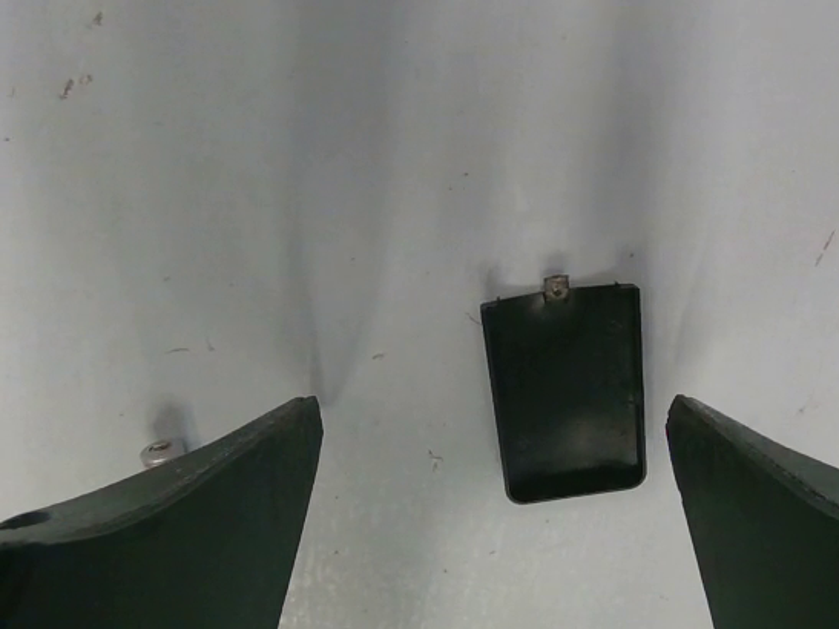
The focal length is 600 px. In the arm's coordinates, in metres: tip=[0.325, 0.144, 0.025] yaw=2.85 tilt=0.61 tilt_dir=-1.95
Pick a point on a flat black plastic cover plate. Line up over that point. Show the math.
Flat black plastic cover plate: at (568, 399)
Spot straight below the gripper: (491, 398)
Gap right in the picture: about 0.020 m
Gap up in the picture: about -0.001 m
Picture right, in the arm's axes = (cos(yaw), sin(yaw)) = (cos(2.85), sin(2.85)) = (-0.958, 0.287)
Picture up, in the arm's axes = (-sin(yaw), cos(yaw)) = (-0.287, -0.958)
Move = gap right * picture right + gap up * picture up = 0.020 * (-0.958, 0.287) + (-0.001) * (-0.287, -0.958) = (-0.019, 0.007) m
Target = tip + move = (0.325, 0.144) + (-0.019, 0.007) = (0.306, 0.151) m
Distance to move = sqrt((-0.019)^2 + 0.007^2) = 0.02025 m
Lined up before moving (within 0.02 m)? 0.02025 >= 0.02, so no
